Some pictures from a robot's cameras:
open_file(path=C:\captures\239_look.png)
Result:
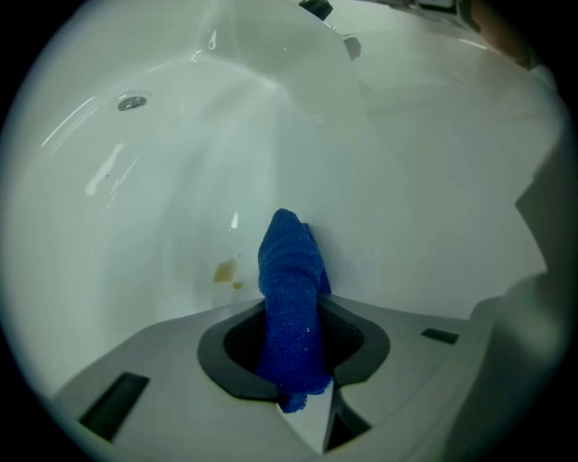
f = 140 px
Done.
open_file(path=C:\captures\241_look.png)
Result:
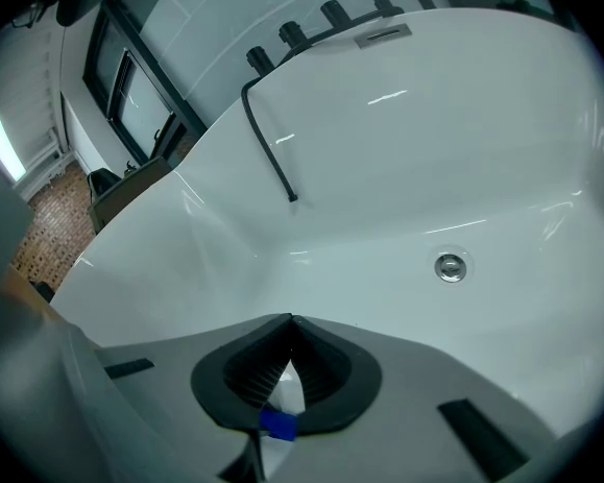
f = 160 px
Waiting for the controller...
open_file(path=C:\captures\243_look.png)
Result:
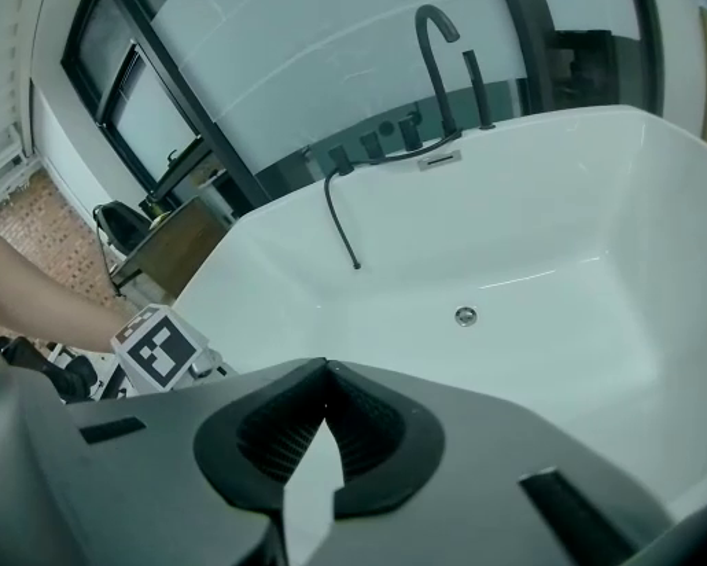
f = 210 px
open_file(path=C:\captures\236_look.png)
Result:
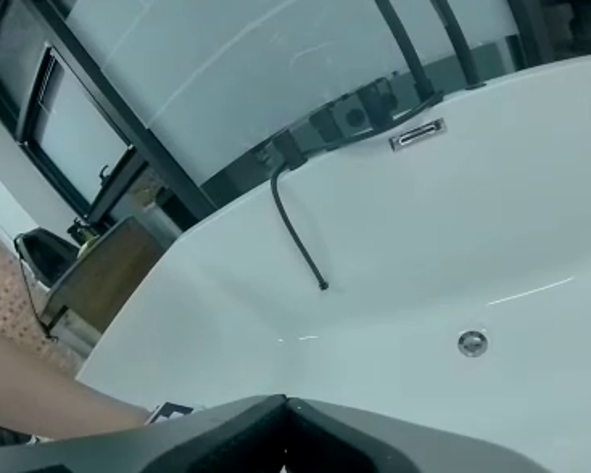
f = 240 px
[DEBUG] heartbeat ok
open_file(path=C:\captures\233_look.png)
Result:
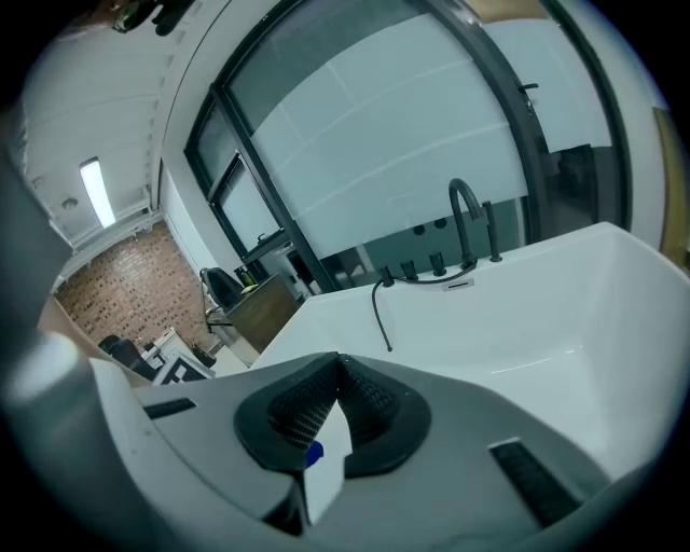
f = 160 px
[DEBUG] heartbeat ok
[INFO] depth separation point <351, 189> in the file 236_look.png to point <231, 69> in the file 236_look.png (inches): 13.5
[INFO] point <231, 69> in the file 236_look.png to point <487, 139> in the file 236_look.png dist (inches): 33.4
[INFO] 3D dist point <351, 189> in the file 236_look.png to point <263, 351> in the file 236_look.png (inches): 20.0
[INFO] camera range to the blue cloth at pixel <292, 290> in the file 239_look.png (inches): 3.0
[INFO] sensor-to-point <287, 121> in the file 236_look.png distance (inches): 36.0
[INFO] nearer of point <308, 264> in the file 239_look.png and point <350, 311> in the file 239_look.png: point <350, 311> in the file 239_look.png
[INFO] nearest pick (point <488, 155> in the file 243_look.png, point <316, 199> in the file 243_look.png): point <488, 155> in the file 243_look.png
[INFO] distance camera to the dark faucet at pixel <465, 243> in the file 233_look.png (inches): 16.4
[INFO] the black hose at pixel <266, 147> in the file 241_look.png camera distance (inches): 12.2
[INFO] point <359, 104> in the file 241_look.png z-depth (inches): 8.6
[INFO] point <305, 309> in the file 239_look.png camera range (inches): 2.8
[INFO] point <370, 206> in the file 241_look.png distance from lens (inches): 12.9
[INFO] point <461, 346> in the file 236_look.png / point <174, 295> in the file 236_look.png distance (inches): 28.2
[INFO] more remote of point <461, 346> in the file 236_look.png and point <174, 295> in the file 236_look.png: point <174, 295> in the file 236_look.png
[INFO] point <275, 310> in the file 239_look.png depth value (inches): 2.8
